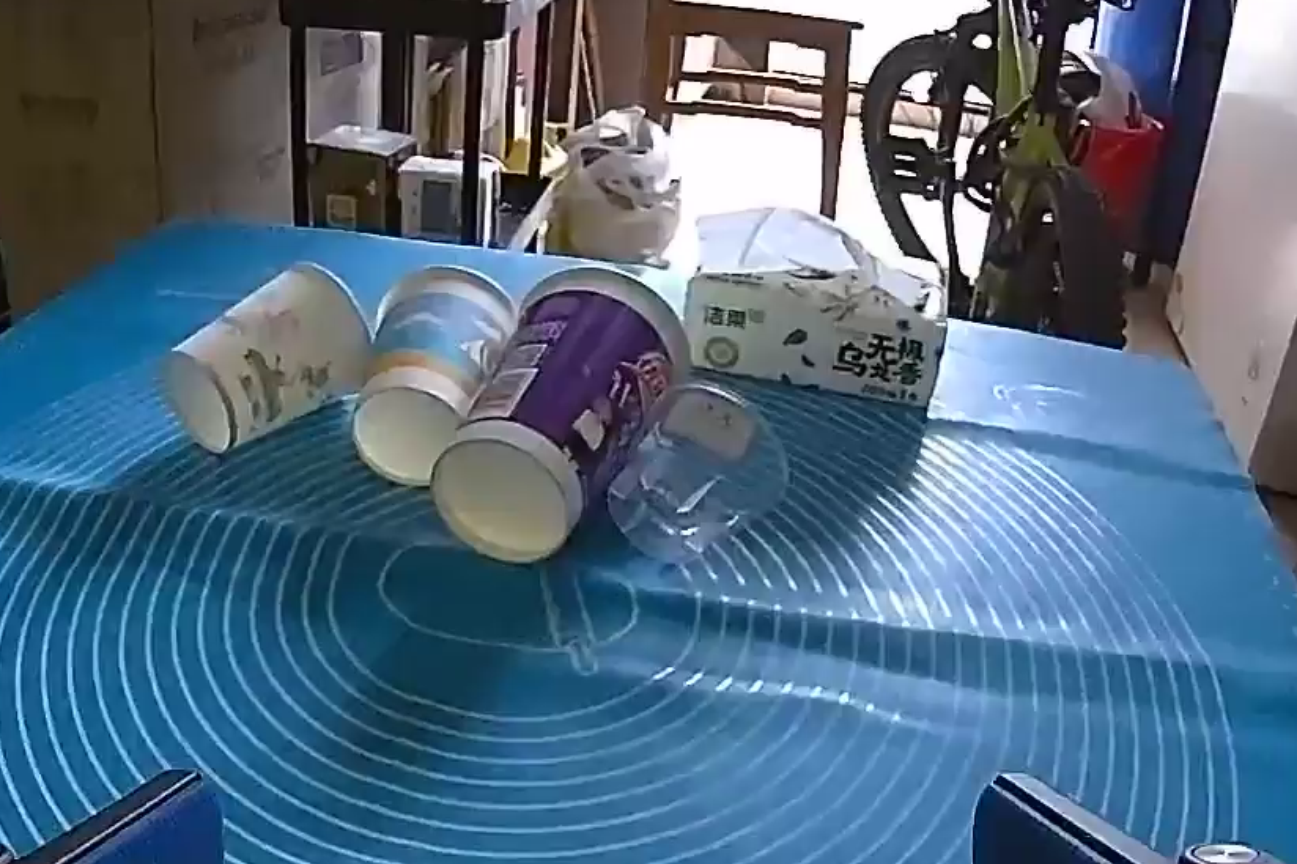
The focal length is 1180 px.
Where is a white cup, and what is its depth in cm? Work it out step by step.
Pixel: (290, 350)
Endpoints: (181, 419), (356, 306)
Span in the image = √((356 − 181)² + (419 − 306)²) = 208 px
Actual span ≈ 9.0 cm
Distance = focal length × actual span / span in the image = 1180 × 9.0 / 208 = 51.1 cm
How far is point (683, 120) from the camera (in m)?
2.270
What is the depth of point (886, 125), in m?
1.766
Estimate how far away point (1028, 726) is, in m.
0.378
